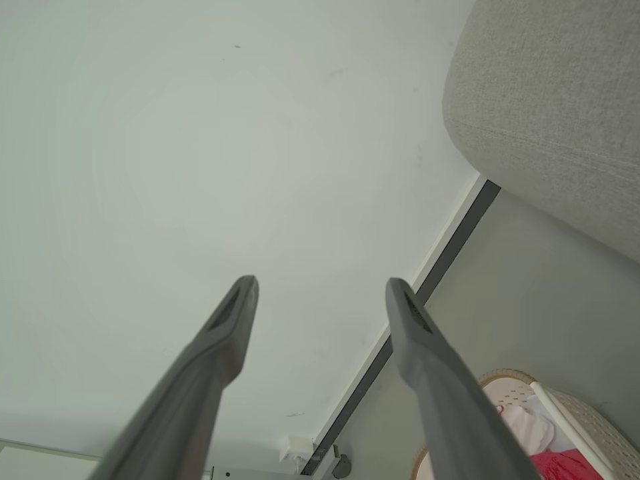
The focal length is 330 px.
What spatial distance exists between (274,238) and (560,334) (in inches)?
21.62

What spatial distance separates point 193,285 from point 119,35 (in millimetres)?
483

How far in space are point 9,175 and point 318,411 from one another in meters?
0.956

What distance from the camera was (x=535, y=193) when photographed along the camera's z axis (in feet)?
0.949

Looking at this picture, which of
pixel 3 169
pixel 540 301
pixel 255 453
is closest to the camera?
pixel 540 301

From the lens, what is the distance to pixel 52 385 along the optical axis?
33.33 inches

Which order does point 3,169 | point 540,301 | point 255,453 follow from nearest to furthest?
point 540,301
point 3,169
point 255,453

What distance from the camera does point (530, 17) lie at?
0.819 feet

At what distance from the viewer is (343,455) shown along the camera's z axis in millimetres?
915

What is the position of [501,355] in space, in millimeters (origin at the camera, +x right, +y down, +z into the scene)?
(330, 208, 566)

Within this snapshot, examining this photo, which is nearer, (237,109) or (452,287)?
(237,109)

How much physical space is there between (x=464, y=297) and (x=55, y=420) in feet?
3.925

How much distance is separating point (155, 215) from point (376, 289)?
0.518 m

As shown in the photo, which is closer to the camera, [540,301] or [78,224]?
[540,301]

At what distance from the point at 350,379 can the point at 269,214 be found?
55.7cm

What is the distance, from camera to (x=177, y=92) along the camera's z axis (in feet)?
1.898

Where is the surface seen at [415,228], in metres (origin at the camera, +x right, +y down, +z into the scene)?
(0.215, -0.026, 0.735)

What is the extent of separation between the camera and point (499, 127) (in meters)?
0.290

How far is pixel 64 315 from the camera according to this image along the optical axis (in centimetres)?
75.5

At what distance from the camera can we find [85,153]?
608mm

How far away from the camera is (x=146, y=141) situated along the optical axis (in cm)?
60.8

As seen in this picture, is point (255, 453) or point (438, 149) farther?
point (255, 453)

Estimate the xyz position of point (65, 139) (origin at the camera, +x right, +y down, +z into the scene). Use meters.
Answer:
(-0.460, -0.182, 0.594)
